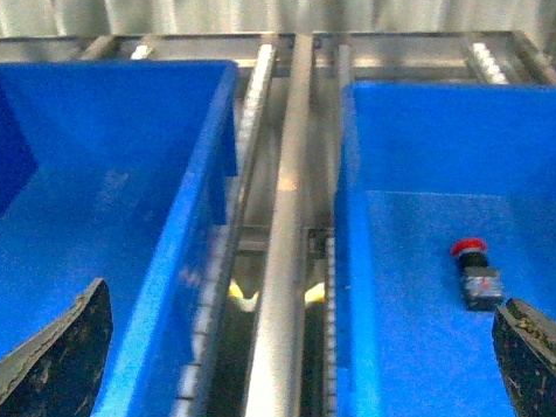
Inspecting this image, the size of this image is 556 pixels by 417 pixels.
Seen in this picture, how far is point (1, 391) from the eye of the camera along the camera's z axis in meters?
0.067

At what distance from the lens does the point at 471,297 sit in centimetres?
50.6

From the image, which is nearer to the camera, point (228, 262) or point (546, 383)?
point (546, 383)

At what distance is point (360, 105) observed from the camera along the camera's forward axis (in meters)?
0.618

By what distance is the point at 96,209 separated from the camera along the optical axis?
2.161 ft

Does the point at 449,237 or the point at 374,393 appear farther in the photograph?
the point at 449,237

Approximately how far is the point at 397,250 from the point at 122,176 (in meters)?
0.429

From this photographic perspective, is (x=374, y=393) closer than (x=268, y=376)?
Yes

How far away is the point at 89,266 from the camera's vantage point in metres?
0.578

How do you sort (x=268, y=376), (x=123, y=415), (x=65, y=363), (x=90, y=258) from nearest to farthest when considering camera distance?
(x=65, y=363) < (x=123, y=415) < (x=268, y=376) < (x=90, y=258)

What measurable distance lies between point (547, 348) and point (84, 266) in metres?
0.576

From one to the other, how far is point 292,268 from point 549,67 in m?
0.728

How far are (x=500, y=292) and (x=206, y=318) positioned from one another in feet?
1.038

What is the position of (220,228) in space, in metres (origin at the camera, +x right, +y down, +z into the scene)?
(-0.072, 0.025, 0.577)

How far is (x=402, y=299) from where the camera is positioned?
1.709ft

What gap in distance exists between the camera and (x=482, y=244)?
57.6cm

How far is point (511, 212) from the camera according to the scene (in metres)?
0.639

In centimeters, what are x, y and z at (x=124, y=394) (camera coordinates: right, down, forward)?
(-8.9, 10.7, 26.5)

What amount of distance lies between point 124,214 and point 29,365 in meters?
0.609

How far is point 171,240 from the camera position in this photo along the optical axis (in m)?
0.374

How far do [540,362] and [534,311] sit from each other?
0.012 meters

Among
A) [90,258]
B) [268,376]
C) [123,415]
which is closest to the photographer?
[123,415]

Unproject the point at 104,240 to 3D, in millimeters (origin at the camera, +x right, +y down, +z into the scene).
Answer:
(-232, 42, 615)
